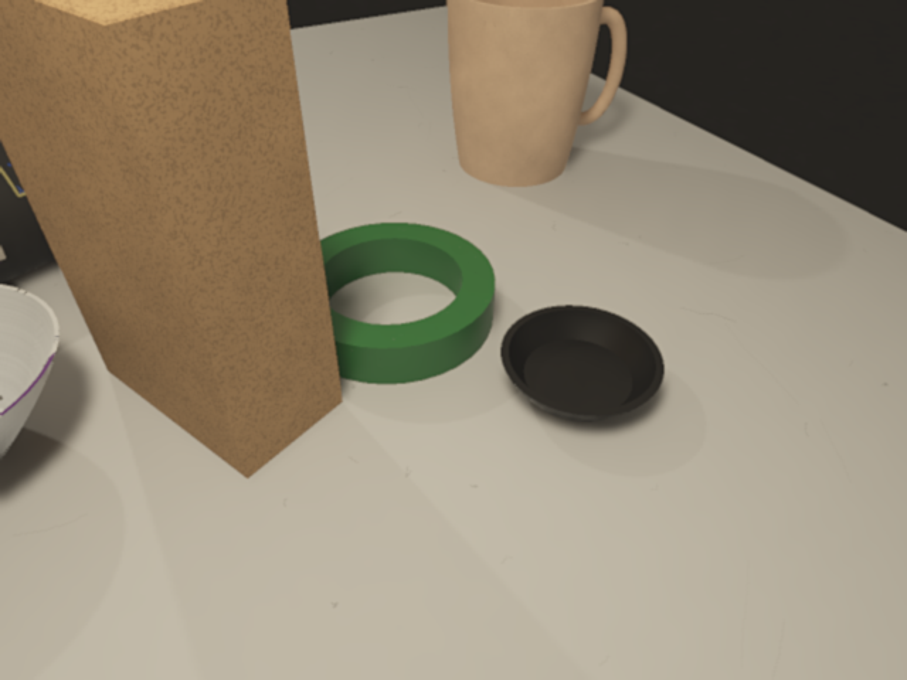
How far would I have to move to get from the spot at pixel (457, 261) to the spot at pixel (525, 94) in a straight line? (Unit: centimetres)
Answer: 13.5 centimetres
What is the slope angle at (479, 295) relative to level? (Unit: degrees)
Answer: 0°
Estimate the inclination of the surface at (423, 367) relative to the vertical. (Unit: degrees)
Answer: 0°
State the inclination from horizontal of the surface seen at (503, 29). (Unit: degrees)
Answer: 89°
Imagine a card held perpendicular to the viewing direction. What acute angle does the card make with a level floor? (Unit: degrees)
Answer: 49°
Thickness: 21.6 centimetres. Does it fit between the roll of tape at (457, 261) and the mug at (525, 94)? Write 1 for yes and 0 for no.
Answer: 0
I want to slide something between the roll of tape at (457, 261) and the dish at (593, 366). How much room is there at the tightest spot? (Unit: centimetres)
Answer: 1.3 centimetres
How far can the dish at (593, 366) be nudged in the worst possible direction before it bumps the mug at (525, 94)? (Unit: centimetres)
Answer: 15.3 centimetres
